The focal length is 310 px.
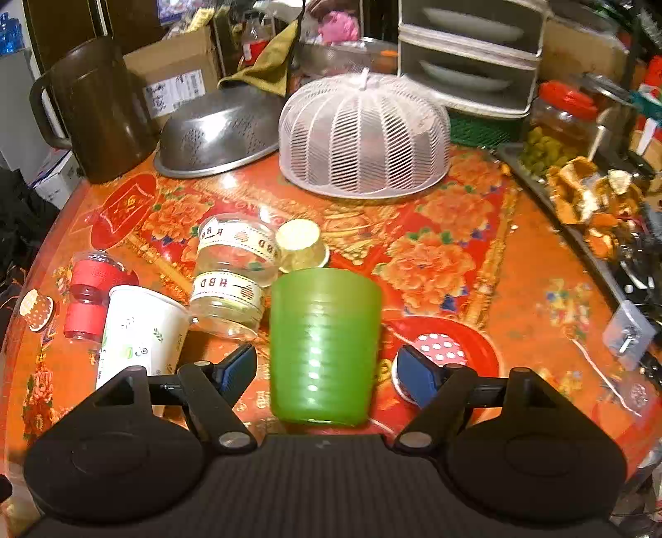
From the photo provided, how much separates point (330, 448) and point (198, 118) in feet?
1.474

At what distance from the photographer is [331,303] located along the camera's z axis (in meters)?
0.163

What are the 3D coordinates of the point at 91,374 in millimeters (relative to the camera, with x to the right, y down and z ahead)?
(-214, 89, 209)

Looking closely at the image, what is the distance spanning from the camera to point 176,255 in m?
0.291

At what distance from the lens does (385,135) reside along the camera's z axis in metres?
0.276

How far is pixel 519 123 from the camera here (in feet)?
1.177

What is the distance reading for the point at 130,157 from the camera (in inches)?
16.67

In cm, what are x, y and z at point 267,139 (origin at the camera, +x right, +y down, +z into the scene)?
(-8.4, -19.3, 40.0)

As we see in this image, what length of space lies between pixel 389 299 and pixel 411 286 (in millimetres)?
24

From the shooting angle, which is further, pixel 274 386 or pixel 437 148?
pixel 437 148

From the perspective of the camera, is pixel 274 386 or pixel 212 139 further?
pixel 212 139

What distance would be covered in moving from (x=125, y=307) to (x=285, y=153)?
0.249 metres

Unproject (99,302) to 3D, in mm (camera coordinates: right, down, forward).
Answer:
(-177, 20, 191)

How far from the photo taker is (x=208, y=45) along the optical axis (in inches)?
16.63

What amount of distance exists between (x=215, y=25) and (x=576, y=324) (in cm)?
71.3

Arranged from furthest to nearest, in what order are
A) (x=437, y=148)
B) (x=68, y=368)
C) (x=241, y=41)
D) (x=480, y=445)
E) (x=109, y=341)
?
1. (x=241, y=41)
2. (x=437, y=148)
3. (x=68, y=368)
4. (x=109, y=341)
5. (x=480, y=445)

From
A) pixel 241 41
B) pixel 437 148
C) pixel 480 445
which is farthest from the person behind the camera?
pixel 241 41

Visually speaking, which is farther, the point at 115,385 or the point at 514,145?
the point at 514,145

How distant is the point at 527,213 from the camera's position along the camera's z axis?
0.980 feet

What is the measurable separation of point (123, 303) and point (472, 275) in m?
0.277

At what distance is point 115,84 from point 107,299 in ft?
1.303

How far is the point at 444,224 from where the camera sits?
0.294 metres

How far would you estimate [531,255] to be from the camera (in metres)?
0.262
